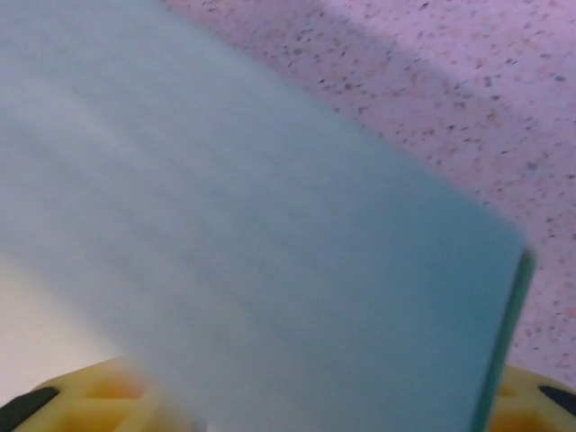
<question>Estimate how far from the lens the point at (484, 298) is. Answer in mm. Return JSON.</question>
<answer>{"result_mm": 135}</answer>
<question>How far is the point at (20, 351) from where the picture was taken? Answer in mm. Return JSON.</question>
<answer>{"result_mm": 160}</answer>
<question>camera to the point at (58, 379) distance pls
Answer in mm. Return JSON.</question>
<answer>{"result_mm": 67}</answer>
<question>Checking: how far is the point at (383, 105) from my camera right now? Answer in mm. Return JSON.</question>
<answer>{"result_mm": 153}</answer>
<question>Calculate the distance from the point at (78, 122) to the point at (508, 53). Answer in mm. Return JSON.</question>
<answer>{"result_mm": 199}</answer>
<question>Now find how far the point at (20, 351) is from the point at (383, 105). Answer in mm. Return JSON.</question>
<answer>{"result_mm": 198}</answer>
